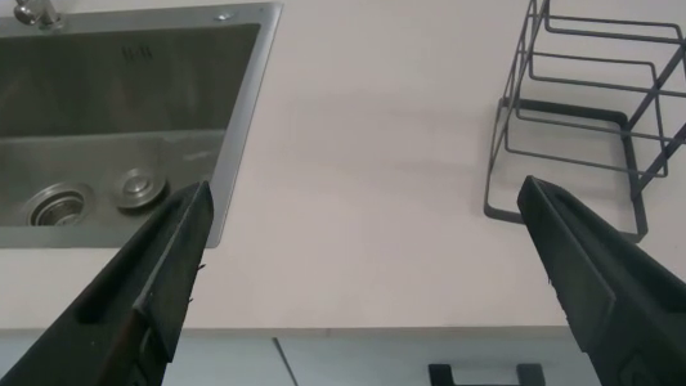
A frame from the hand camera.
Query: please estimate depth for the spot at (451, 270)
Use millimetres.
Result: 313 millimetres
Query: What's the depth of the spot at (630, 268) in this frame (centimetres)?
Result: 9.1 centimetres
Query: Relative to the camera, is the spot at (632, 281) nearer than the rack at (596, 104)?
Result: Yes
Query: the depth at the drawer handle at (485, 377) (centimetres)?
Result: 38.1 centimetres
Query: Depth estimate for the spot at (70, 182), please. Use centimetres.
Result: 62.1 centimetres
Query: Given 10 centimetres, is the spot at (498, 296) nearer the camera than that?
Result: No
